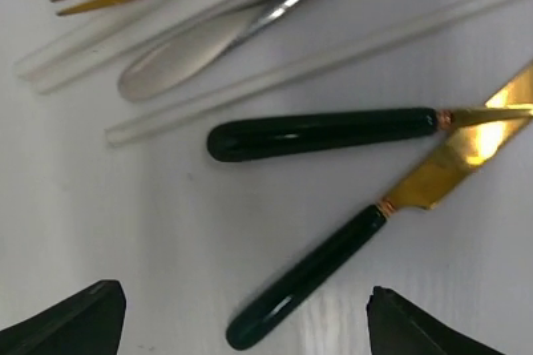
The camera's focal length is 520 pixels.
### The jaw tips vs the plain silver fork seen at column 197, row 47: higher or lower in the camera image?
lower

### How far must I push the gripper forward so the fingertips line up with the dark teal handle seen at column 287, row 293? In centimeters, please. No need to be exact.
roughly 3 cm

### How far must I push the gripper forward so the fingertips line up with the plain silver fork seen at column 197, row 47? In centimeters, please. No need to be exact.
roughly 10 cm

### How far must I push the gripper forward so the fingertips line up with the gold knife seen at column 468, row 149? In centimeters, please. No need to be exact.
roughly 6 cm

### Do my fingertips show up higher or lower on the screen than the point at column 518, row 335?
higher

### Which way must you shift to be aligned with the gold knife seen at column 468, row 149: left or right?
right

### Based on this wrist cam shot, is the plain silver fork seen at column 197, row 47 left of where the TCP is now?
yes

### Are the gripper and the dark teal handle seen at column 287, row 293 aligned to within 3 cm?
no

